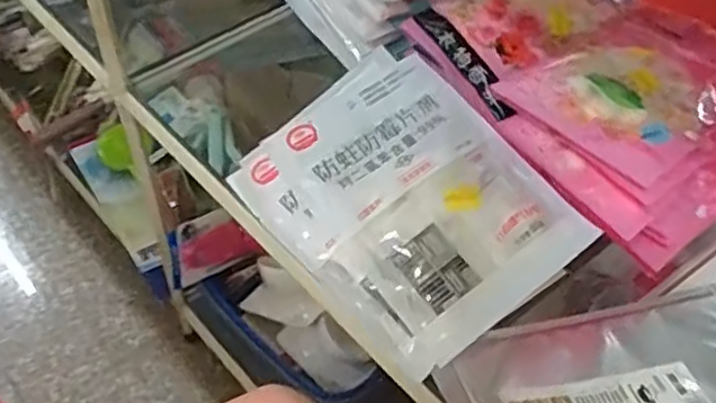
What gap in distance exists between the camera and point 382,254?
1.529 ft

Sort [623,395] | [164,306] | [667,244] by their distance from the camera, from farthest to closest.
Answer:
[164,306] > [667,244] > [623,395]

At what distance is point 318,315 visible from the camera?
31.29 inches

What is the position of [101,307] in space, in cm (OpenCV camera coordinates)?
(-35.3, 14.7, 103.2)

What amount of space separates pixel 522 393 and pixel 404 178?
0.495 ft

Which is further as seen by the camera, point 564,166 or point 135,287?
point 135,287

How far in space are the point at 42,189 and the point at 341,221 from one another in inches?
32.62

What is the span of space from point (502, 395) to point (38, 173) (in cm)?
94.2

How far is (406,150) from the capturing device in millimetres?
497

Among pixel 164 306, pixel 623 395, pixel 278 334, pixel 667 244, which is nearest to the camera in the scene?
pixel 623 395

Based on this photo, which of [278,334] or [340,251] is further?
[278,334]

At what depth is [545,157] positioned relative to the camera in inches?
21.40

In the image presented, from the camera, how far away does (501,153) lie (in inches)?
19.85

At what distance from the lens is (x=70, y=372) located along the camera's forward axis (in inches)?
38.36

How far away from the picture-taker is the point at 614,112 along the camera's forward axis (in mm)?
499

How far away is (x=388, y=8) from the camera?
23.90 inches

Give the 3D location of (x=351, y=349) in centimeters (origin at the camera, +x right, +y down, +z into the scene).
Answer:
(-0.7, 15.6, 78.6)

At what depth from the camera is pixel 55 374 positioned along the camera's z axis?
971 millimetres

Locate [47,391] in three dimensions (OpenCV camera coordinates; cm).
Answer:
(-39.5, 24.2, 95.3)

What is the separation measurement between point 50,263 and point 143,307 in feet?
0.565

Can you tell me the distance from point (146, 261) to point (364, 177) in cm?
54.9

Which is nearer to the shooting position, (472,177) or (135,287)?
(472,177)

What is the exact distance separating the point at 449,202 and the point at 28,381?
28.82 inches
